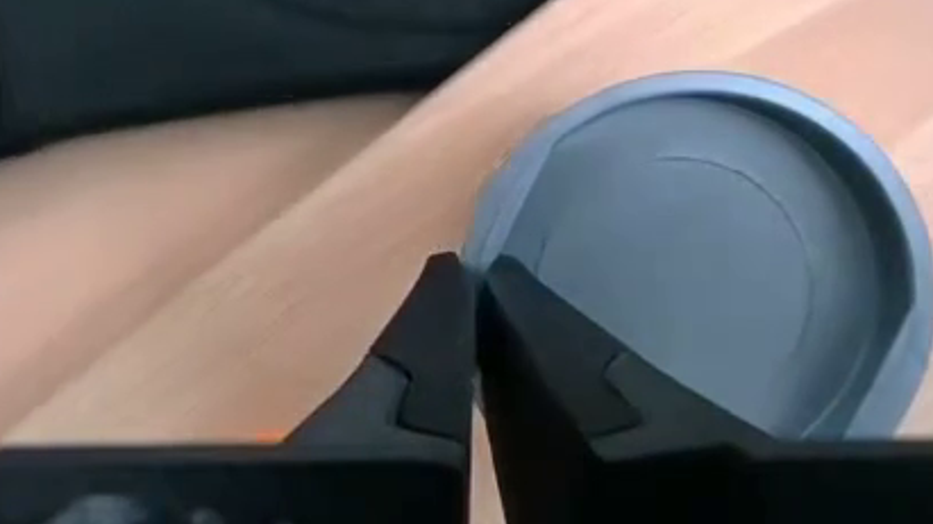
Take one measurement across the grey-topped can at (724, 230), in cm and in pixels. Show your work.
Physical size ~ 6.8 cm
Edges: (541, 130), (931, 344)
Apparent size = sqrt((931 - 541)**2 + (344 - 130)**2) = 445 px
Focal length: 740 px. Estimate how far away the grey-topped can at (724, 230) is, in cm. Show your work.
Distance from the camera = focal length * physical size / apparent size = 740 * 6.8 / 445 = 11.3 cm
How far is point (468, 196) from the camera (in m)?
0.149
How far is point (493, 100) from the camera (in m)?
0.149
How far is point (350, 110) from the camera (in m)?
0.187
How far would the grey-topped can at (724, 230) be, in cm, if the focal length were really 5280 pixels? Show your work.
Distance from the camera = focal length * physical size / apparent size = 5280 * 6.8 / 445 = 80.7 cm
